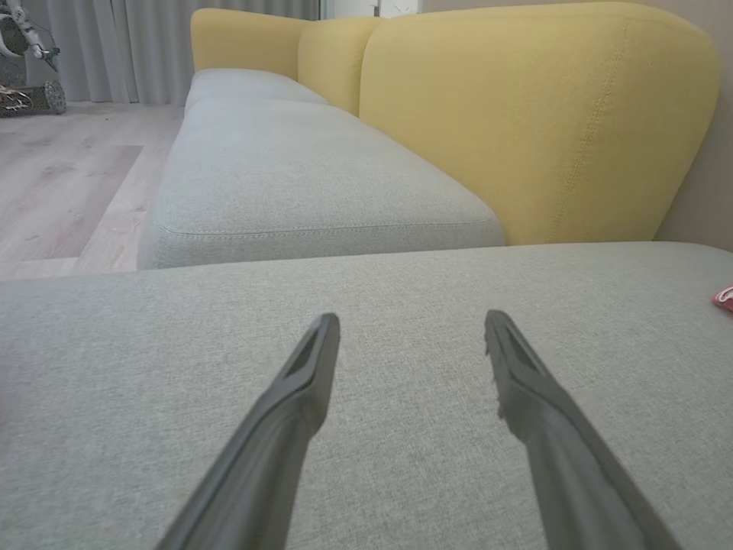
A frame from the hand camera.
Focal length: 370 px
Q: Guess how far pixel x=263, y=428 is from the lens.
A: Pixel x=263, y=428 sits about 7.1 centimeters away.
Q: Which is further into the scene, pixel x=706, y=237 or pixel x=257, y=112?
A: Pixel x=257, y=112 is farther.
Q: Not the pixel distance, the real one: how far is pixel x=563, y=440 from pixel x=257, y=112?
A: Approximately 114.3 centimeters.
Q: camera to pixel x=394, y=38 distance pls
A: Pixel x=394, y=38 sits about 115.2 centimeters away.
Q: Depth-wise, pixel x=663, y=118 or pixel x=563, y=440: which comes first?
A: Pixel x=563, y=440 is closer to the camera.
